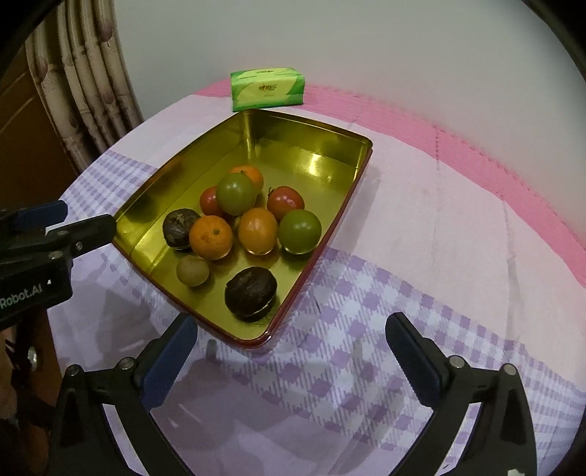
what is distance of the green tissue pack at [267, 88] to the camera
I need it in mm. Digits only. 321
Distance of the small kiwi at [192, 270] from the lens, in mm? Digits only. 163
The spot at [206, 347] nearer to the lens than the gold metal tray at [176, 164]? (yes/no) Yes.
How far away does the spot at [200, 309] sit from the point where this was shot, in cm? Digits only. 16.6
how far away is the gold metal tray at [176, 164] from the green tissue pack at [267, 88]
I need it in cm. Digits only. 23.8
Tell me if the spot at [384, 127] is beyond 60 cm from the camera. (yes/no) No.
